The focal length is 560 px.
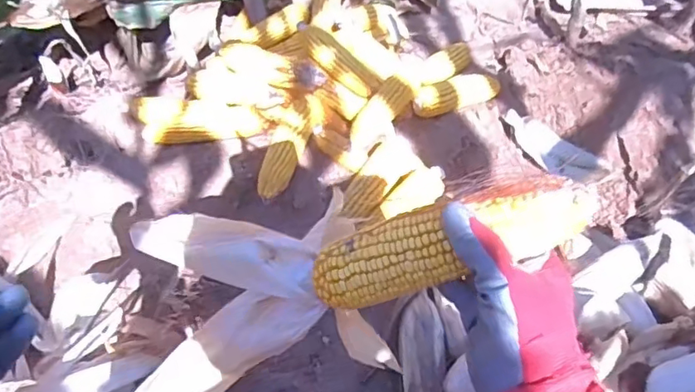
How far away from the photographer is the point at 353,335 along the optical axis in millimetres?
576

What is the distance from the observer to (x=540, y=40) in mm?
1207

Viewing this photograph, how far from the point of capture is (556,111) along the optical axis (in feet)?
3.41

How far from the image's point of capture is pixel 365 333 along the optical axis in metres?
0.58

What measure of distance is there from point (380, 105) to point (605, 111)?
0.42m

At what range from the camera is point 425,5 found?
130.4 centimetres

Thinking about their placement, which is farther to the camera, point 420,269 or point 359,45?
point 359,45

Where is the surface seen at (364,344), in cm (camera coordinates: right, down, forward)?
(1.8, 15.3, 57.7)

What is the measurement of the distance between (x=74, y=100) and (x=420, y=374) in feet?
2.63

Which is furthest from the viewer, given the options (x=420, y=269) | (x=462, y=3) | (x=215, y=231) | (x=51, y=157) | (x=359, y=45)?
(x=462, y=3)

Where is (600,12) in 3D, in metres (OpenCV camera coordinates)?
(0.580, -0.422, 1.286)

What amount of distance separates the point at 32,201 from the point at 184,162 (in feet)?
0.78

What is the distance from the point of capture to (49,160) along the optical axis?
0.93 meters

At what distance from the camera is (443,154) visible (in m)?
0.95

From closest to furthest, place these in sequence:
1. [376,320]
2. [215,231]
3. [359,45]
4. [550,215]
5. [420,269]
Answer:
[550,215] → [420,269] → [215,231] → [376,320] → [359,45]

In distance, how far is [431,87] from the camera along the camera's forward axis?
920 millimetres

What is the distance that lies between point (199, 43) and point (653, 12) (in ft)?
3.35

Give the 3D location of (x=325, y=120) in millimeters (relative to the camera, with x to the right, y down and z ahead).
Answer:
(-38, -130, 961)

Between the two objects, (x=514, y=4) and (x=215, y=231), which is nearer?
(x=215, y=231)

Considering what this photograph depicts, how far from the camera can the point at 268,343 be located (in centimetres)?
41.5

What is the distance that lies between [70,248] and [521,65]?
87.1cm

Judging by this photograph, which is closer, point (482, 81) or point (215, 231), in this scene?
point (215, 231)

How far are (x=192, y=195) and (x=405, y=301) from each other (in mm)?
372
